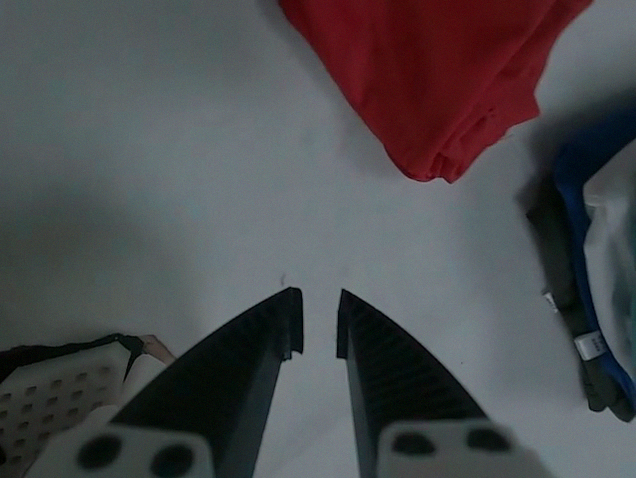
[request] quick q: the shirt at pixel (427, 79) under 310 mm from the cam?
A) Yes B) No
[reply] A)
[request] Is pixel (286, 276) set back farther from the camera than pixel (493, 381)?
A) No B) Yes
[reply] A)
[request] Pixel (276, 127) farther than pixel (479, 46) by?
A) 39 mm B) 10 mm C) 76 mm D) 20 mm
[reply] A)
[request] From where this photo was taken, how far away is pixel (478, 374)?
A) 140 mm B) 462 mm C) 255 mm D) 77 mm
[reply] C)
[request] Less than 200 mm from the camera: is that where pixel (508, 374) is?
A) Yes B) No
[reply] B)
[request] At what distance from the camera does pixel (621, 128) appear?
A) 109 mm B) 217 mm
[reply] B)
